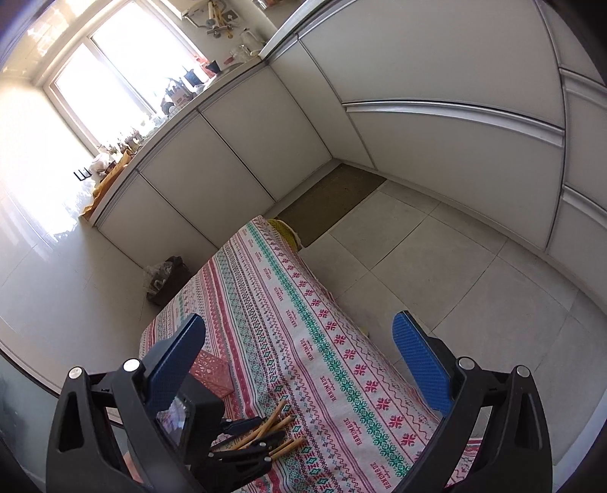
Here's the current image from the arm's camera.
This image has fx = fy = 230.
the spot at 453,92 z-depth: 31.9 centimetres
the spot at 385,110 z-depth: 56.5 centimetres
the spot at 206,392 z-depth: 18.5 centimetres
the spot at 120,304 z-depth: 78.5 centimetres
